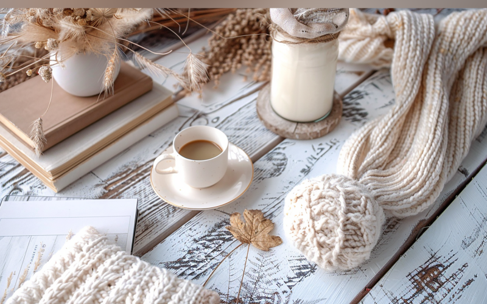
The real-world width of the knitted yarn ball is close to 102 mm.
The real-world width of the white saucer is close to 129 mm.
Measured across, the glass jar @ (303, 79) comes to 87 mm.
The round wooden coaster and the knitted yarn ball differ in depth, and the closer of them is the knitted yarn ball.
Side to side, the width of the white ceramic coffee cup is about 79 mm.
